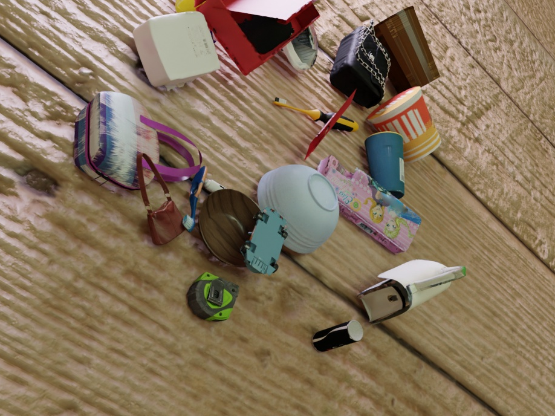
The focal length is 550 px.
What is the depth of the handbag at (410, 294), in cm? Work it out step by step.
Edges: (366, 312), (466, 268)
True span ≈ 18.3 cm
Apparent span = √((466 − 366)² + (312 − 268)²) = 109 px
Depth = focal length × true span ÷ apparent span = 550 × 18.3 ÷ 109 = 92.3 cm
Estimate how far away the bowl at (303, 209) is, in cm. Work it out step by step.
Edges: (298, 164), (298, 253)
True span ≈ 14.3 cm
Apparent span = 253 − 164 = 89 px
Depth = focal length × true span ÷ apparent span = 550 × 14.3 ÷ 89 = 88.4 cm
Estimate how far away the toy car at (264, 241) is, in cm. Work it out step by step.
Edges: (272, 209), (254, 272)
True span ≈ 9.5 cm
Apparent span = √((272 − 254)² + (272 − 209)²) = 66 px
Depth = focal length × true span ÷ apparent span = 550 × 9.5 ÷ 66 = 79.2 cm
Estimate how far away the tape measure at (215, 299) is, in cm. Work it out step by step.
Edges: (187, 290), (232, 309)
True span ≈ 6.5 cm
Apparent span = √((232 − 187)² + (309 − 290)²) = 49 px
Depth = focal length × true span ÷ apparent span = 550 × 6.5 ÷ 49 = 73.0 cm
